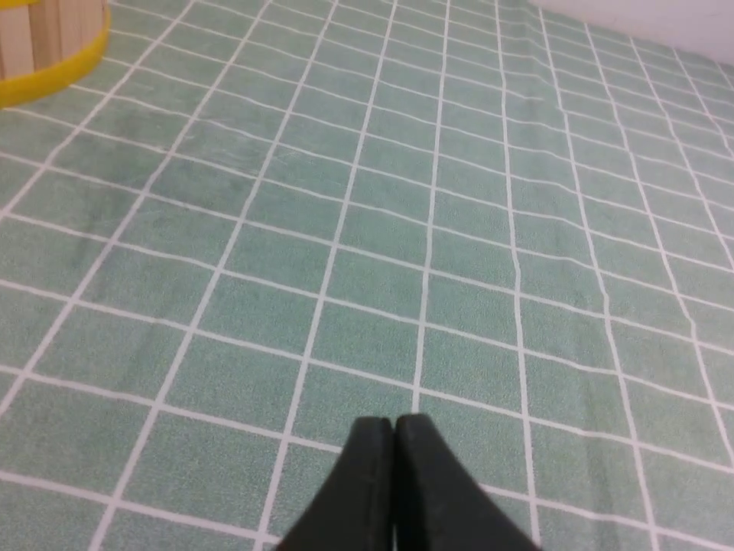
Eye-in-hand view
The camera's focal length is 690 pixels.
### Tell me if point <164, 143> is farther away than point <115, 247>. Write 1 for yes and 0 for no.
1

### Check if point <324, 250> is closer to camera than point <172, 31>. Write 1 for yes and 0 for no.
1

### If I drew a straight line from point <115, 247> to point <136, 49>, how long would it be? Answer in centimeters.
18.8 cm

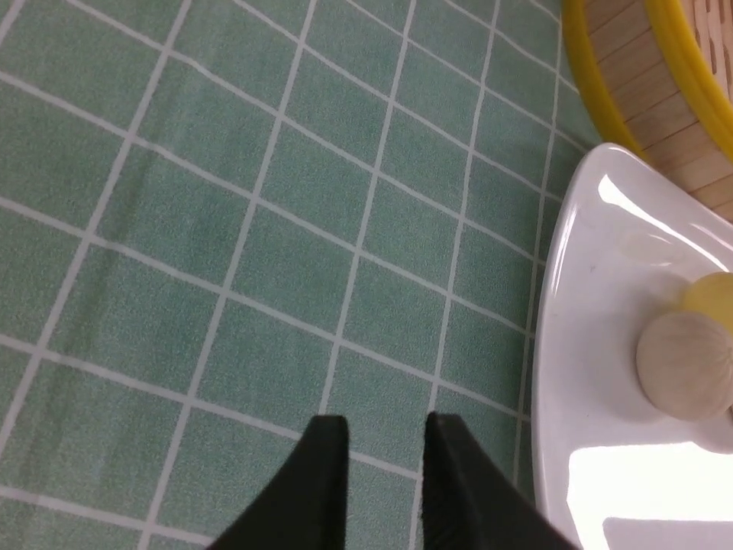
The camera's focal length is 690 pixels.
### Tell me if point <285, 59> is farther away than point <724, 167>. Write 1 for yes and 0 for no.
0

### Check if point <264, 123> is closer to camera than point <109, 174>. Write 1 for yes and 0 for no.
0

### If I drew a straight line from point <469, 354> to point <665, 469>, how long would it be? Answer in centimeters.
12.7 cm

